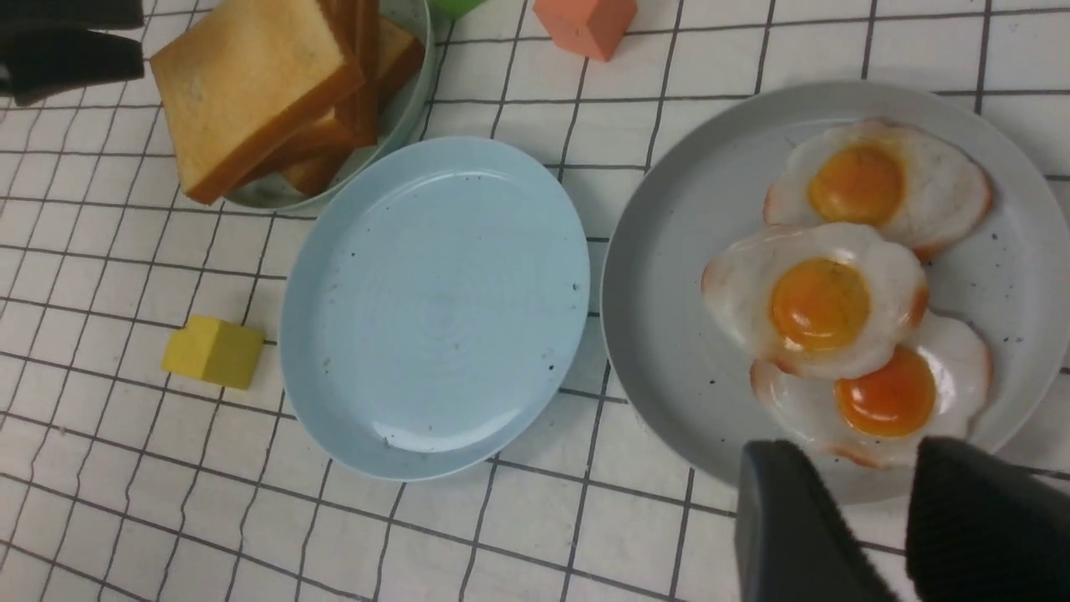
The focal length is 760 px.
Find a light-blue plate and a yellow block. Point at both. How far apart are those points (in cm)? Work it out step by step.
Light-blue plate: at (440, 283), depth ≈ 41.4 cm
Yellow block: at (213, 349), depth ≈ 42.8 cm
Difference across the image ≈ 13.4 cm
Depth difference = 42.8 - 41.4 = 1.4 cm
Distance = sqrt(difference across the image^2 + depth difference^2) = sqrt(13.4^2 + 1.4^2) = 13.5 cm
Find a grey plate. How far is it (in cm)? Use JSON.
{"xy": [1001, 287], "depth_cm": 30.2}
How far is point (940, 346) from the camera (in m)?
0.299
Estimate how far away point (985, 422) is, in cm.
28.9
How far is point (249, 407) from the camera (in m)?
0.449
